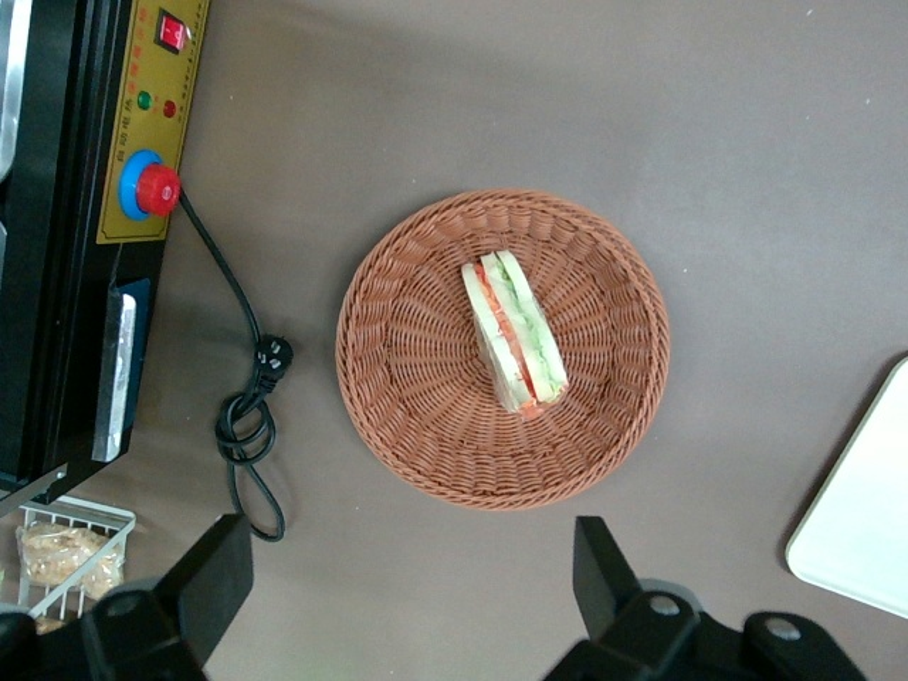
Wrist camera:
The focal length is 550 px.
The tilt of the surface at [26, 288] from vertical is 88°.
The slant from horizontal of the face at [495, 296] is 46°.
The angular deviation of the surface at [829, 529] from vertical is 89°.
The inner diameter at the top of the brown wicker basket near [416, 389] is 10.8 inches.
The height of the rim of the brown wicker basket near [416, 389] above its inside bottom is 1.7 inches.
